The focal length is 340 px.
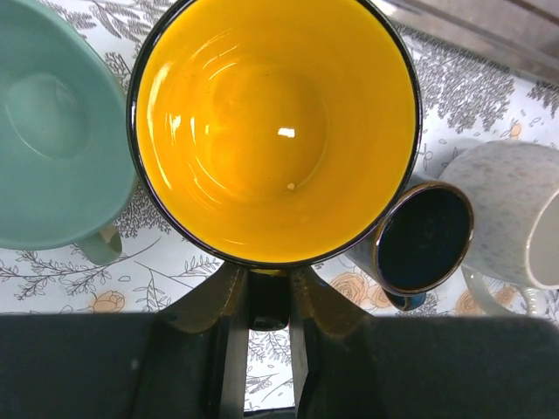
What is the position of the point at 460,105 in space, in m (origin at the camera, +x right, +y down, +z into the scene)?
(0.140, -0.080, 0.253)

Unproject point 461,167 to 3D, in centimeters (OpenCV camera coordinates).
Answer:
(12.9, -3.1, 23.3)

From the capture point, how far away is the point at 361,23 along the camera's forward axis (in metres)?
0.10

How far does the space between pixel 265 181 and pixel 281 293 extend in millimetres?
46

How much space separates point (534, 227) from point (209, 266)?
19.5 cm

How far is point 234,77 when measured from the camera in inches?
5.00

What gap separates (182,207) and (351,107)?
0.234 feet

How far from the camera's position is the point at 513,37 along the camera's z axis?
9.63 inches

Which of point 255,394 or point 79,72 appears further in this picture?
point 255,394

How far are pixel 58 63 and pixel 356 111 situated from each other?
13.6 centimetres

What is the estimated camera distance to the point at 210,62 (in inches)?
4.65

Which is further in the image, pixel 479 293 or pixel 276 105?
pixel 479 293

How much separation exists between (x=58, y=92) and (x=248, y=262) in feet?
0.47

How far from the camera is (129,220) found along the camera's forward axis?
20.5 cm

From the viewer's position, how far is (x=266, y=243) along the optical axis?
4.65 inches

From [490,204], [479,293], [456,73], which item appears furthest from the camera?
[479,293]

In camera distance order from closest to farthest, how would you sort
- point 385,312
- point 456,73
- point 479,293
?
1. point 456,73
2. point 479,293
3. point 385,312

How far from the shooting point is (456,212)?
0.610 feet

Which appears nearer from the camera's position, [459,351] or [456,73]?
[459,351]

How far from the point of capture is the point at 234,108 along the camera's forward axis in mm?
133

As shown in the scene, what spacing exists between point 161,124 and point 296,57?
54 millimetres

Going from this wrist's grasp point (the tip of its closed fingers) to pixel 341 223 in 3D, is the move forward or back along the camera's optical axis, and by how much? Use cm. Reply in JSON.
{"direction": "back", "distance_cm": 3.0}

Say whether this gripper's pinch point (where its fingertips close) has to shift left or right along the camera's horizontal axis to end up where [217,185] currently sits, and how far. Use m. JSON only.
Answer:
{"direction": "left", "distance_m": 0.020}

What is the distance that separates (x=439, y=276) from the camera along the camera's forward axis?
19.0cm

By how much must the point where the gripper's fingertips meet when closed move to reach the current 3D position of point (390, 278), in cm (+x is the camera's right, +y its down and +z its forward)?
(6.6, 1.8, 3.6)

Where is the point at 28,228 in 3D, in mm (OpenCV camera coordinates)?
(-102, 6, 141)

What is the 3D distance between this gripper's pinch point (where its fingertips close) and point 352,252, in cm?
6.6
